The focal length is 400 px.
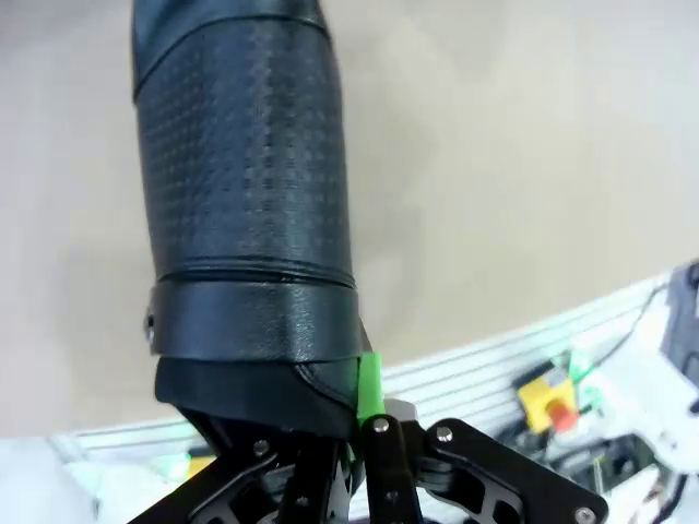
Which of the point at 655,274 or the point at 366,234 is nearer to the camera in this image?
the point at 366,234

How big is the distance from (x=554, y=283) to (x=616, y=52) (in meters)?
0.201

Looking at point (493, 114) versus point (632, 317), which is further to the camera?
point (632, 317)

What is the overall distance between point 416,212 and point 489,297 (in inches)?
3.87

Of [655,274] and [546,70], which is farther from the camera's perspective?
[655,274]

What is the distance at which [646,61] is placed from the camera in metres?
0.234

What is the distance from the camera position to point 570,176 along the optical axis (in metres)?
0.267

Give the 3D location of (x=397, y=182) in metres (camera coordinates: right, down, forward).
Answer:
(0.029, -0.054, 0.247)

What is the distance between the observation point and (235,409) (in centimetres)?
9.5

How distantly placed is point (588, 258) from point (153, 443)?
22.74 inches

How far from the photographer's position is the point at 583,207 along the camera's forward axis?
0.922 ft

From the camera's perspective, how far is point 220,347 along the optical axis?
9.6cm

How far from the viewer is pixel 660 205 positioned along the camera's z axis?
0.979 feet

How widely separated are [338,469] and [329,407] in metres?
0.018

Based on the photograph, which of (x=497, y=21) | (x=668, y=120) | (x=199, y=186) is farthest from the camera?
(x=668, y=120)

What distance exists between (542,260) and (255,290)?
0.264 meters

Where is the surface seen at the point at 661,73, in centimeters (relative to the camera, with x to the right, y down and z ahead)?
(27.1, -17.1, 24.0)

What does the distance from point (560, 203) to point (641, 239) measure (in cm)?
12.3

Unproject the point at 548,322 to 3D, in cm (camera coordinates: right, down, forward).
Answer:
(27.7, 7.6, 50.9)

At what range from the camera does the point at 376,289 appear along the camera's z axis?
27.8 cm

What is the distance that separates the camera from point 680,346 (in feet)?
6.087

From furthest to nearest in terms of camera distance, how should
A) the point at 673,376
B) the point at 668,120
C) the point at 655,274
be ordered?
the point at 673,376 → the point at 655,274 → the point at 668,120

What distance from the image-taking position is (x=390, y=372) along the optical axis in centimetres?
49.4
